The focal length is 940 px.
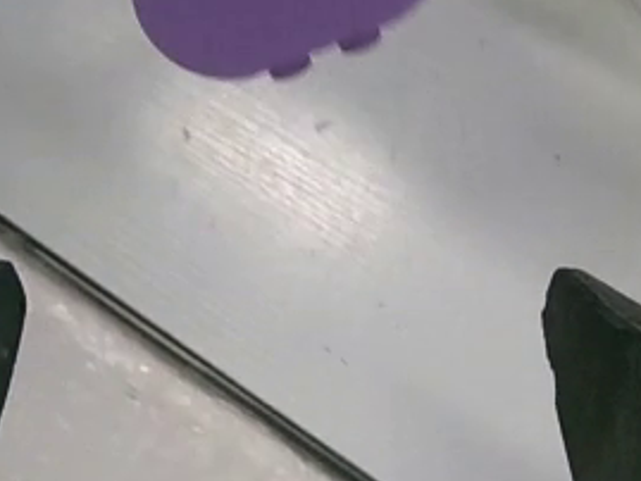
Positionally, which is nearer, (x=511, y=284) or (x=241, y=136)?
(x=511, y=284)

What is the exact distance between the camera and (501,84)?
0.342m

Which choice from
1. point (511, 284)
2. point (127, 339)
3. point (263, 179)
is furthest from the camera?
point (127, 339)

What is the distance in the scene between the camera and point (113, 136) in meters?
0.391

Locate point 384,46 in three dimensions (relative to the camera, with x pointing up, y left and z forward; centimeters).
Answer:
(7.4, -2.4, 35.3)

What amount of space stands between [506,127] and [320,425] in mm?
139

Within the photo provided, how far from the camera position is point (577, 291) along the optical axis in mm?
132

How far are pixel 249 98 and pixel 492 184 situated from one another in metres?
0.102

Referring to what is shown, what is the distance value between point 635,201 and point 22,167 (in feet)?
0.829

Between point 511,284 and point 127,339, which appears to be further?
point 127,339

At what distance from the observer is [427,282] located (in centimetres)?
36.0

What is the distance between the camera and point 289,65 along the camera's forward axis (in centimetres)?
18.9

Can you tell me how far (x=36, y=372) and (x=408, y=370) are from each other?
0.538ft

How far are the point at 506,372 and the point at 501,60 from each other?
0.116 metres

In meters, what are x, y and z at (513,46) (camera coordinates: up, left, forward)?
(0.071, -0.071, 0.339)

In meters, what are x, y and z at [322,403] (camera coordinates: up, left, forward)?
(-0.064, -0.001, 0.379)

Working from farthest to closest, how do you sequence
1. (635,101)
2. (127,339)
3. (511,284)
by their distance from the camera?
(127,339), (511,284), (635,101)

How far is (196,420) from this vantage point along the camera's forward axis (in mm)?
393

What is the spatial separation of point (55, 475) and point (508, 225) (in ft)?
0.737

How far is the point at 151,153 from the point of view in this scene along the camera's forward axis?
38.7 cm

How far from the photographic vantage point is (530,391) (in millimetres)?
355

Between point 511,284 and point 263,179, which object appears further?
point 263,179

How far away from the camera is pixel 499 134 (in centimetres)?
34.5
